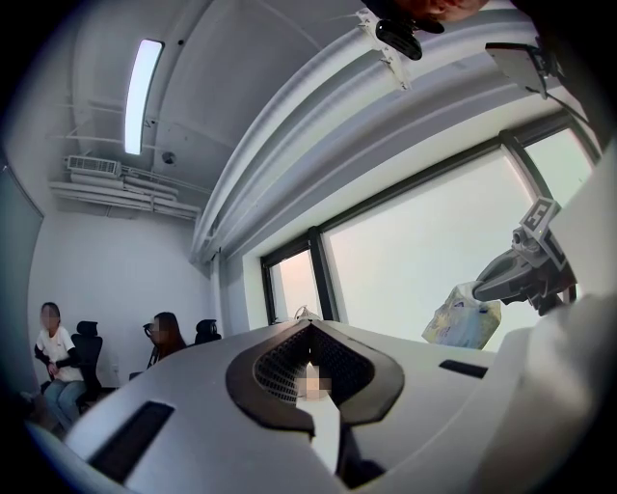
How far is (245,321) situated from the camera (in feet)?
5.129

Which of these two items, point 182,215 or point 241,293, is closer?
point 241,293

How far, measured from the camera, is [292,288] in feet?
5.216

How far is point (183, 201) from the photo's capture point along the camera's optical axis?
1.973m

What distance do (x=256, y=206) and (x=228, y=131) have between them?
1.299 m

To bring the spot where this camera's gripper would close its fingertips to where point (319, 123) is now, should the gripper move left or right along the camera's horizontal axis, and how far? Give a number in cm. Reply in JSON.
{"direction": "right", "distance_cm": 3.8}

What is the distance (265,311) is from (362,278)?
4.177 feet

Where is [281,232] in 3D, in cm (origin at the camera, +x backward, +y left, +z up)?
(-129.5, 26.6, 15.7)

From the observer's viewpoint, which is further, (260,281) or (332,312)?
(260,281)

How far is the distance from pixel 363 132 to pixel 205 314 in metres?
2.985

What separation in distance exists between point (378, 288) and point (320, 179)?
35.11 inches

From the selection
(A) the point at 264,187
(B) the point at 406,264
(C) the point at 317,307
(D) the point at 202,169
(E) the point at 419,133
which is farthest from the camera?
(D) the point at 202,169

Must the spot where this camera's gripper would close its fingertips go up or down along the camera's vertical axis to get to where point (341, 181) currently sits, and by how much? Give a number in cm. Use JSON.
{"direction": "up", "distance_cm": 48.1}

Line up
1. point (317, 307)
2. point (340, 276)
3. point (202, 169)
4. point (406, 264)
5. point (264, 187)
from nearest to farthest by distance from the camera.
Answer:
point (406, 264), point (264, 187), point (340, 276), point (317, 307), point (202, 169)

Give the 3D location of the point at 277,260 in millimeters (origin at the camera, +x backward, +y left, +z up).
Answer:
(-1672, 388, -124)

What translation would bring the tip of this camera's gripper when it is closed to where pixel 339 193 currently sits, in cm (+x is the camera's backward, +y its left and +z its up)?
(-80.3, -18.4, 42.0)

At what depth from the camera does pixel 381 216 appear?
102.9 cm

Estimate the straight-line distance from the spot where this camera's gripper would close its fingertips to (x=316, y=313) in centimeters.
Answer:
134.9

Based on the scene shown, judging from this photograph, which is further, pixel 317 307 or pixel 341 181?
pixel 317 307

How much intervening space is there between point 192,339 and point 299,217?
2.438 m

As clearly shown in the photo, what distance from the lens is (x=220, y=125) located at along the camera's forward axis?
4.426ft

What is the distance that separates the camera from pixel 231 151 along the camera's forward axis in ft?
5.743

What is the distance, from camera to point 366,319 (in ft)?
3.349

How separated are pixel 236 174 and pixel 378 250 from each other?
3.629ft

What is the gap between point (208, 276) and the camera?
2.241 m

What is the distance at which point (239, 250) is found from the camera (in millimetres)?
1811

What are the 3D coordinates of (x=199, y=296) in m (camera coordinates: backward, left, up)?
(-1.998, 1.824, -0.775)
